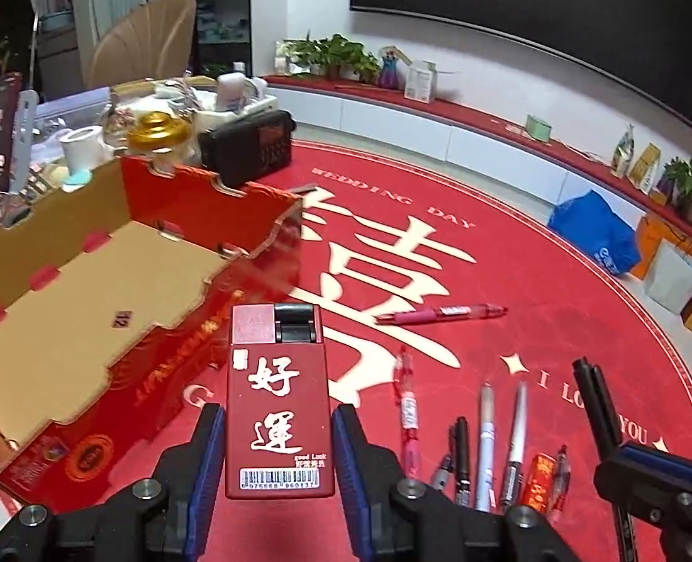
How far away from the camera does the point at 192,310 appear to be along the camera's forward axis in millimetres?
215

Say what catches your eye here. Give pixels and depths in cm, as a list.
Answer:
- red lighter (278, 412): 11.3 cm

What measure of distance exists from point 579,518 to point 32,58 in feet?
14.20

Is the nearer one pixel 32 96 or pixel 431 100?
pixel 32 96

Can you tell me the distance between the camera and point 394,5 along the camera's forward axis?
1542mm

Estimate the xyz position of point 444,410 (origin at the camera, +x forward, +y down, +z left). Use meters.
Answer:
(0.274, 0.094, -0.077)

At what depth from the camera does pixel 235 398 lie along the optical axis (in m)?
0.11

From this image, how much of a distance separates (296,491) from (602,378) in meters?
0.13

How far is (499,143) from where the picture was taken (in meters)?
1.53

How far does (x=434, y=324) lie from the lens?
0.34 m

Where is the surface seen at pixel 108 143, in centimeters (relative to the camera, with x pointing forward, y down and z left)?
(46.2, -21.3, 33.4)

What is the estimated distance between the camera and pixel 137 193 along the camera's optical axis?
39.2cm

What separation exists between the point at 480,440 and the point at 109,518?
251mm

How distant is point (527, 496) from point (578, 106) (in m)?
1.92

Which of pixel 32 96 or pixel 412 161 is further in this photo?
pixel 412 161

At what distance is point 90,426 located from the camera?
15.8 cm

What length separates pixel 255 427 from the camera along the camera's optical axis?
10.9 centimetres

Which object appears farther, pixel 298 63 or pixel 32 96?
pixel 298 63
